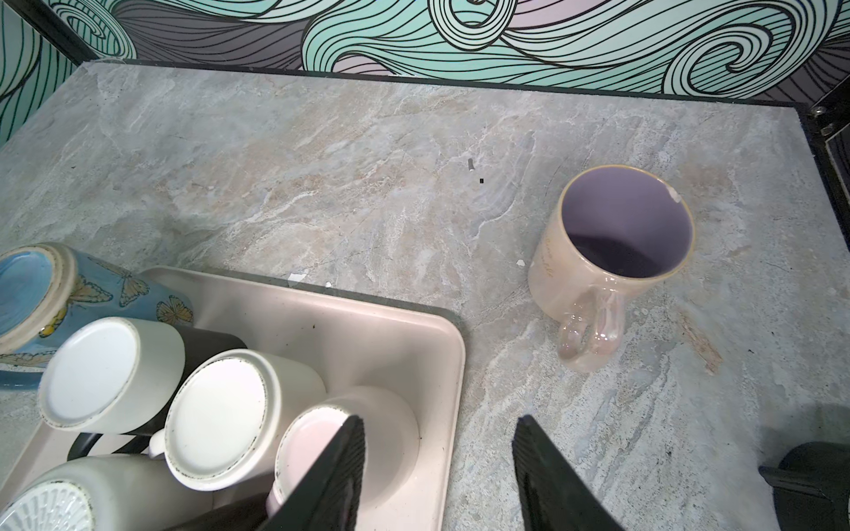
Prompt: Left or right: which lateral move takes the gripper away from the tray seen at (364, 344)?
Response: Right

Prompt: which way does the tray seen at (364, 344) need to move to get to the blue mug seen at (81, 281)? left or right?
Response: Left

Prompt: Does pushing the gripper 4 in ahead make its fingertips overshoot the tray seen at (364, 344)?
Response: Nope

